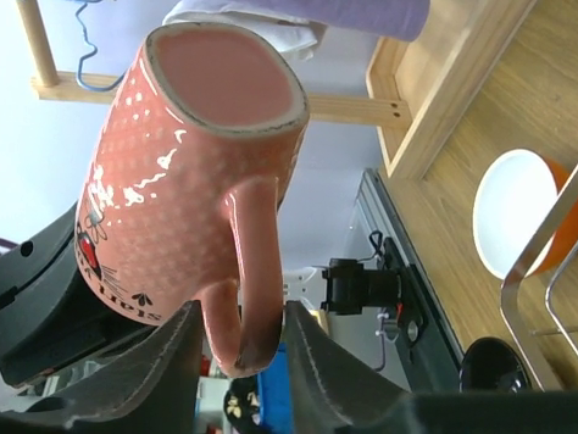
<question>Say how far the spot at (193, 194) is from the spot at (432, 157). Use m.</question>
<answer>0.634 m</answer>
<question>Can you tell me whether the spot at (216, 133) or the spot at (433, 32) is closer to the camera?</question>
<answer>the spot at (216, 133)</answer>
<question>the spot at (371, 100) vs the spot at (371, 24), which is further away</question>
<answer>the spot at (371, 100)</answer>
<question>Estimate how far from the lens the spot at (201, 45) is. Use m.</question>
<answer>0.131 m</answer>
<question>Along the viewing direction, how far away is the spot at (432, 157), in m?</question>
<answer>0.712 m</answer>
